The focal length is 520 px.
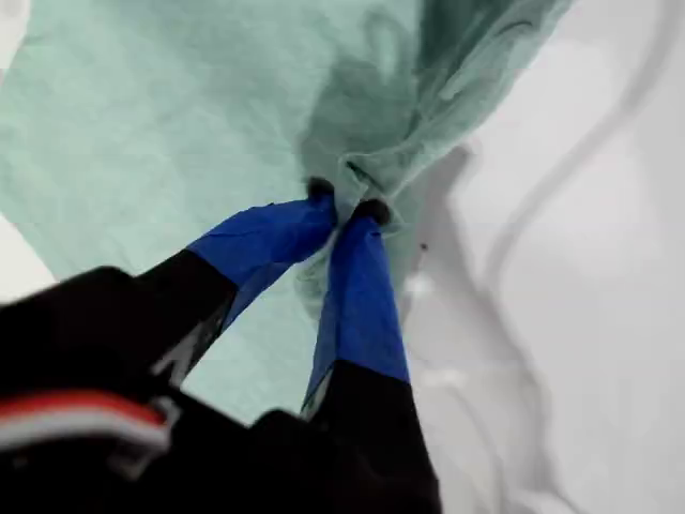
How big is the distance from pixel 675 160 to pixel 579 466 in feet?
0.532

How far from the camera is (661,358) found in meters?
0.247

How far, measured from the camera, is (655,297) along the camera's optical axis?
24.2 centimetres

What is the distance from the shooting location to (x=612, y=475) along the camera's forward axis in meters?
0.272

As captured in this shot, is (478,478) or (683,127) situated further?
(478,478)

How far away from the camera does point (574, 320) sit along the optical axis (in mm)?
260

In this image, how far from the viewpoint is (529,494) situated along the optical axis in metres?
0.298

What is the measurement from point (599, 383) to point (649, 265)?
0.214 feet

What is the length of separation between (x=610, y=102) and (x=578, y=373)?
0.131 metres

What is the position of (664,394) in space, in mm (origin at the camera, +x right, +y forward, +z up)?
(154, 251, -65)

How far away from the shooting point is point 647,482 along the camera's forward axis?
26.5 cm

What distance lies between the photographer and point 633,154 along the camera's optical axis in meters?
0.229

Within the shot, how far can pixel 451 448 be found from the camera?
314mm

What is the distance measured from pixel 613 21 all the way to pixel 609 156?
5.5cm

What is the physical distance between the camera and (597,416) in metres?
0.268

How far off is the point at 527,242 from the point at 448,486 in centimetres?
16.2

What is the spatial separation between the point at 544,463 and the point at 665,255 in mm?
129

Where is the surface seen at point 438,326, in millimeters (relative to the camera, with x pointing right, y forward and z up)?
(55, 291, -38)

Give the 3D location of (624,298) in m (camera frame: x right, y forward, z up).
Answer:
(0.134, 0.248, -0.019)
